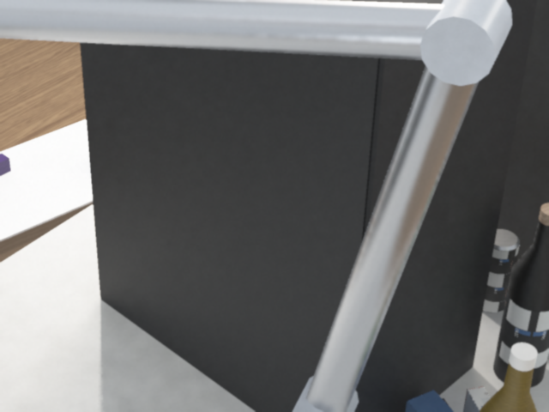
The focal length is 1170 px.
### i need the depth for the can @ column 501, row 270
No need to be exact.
Close to 1.8 m.

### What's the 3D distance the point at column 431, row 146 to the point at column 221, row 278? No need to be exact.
It's about 0.5 m.

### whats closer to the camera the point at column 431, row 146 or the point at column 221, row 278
The point at column 431, row 146 is nearer.

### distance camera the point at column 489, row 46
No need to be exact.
1.1 m.

